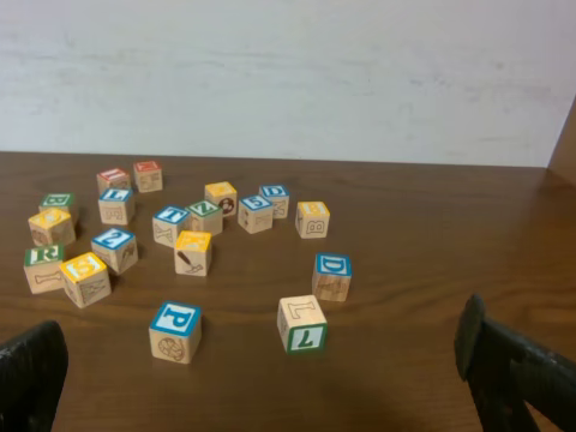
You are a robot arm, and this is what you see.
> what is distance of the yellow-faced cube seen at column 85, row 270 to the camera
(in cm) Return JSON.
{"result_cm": 32.1}
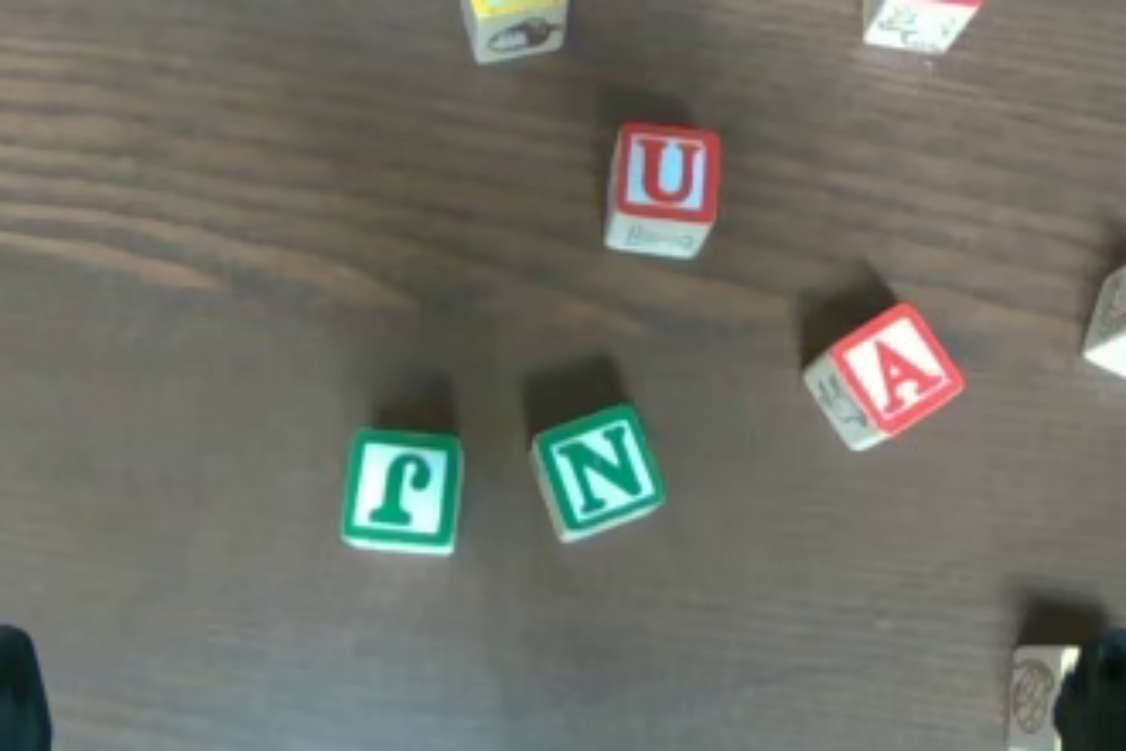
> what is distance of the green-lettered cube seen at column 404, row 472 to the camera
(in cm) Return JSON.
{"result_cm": 30.2}
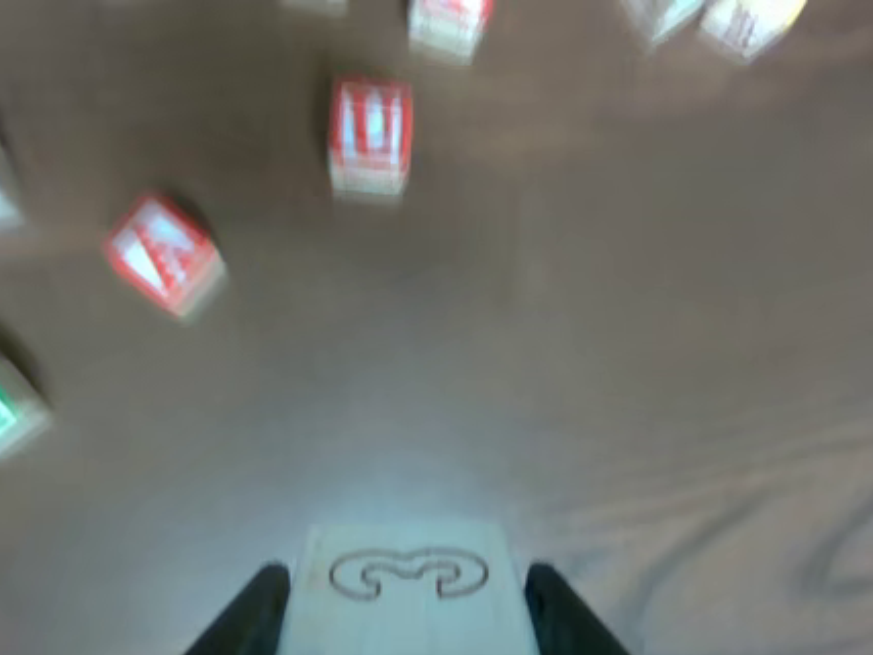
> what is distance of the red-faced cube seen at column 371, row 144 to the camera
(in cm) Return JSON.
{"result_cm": 25.8}
